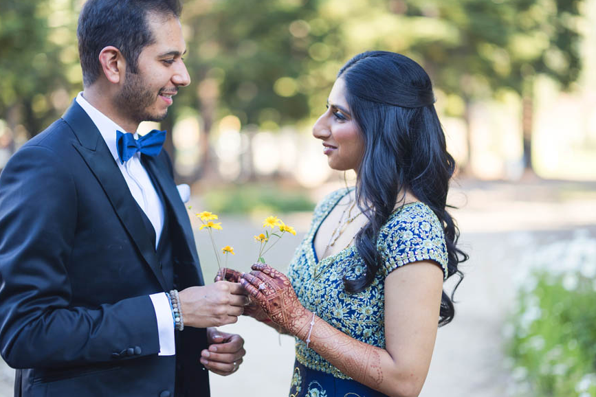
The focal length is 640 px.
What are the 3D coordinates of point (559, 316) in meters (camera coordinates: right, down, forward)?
(2.25, 1.02, 5.59)

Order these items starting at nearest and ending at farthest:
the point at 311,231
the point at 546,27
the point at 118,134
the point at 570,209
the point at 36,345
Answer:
the point at 36,345
the point at 118,134
the point at 311,231
the point at 570,209
the point at 546,27

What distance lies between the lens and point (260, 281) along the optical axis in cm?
208

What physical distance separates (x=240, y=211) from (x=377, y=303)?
1572 cm

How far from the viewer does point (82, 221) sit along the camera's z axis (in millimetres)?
2015

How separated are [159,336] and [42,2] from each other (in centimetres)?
1766

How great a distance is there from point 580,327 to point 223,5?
21.3m

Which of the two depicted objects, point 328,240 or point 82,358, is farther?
point 328,240

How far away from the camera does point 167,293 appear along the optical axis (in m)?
2.06

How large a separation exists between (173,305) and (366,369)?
658 mm

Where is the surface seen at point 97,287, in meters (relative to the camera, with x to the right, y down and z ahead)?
(-0.64, 0.28, 2.05)

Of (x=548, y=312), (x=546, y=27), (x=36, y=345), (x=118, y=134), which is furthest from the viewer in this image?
(x=546, y=27)

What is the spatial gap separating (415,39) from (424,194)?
66.9 ft

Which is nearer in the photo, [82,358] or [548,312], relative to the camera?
[82,358]

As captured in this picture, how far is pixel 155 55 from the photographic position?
2222mm

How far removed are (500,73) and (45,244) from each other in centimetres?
2603

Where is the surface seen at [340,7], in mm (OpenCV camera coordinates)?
(1474, -6606, 22348)

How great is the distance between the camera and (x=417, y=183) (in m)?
2.32

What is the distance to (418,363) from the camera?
207 centimetres

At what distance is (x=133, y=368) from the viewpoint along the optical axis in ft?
6.94

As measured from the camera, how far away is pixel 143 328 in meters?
1.97

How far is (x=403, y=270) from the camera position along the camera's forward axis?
2.10 metres

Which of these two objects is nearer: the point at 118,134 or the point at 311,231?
the point at 118,134
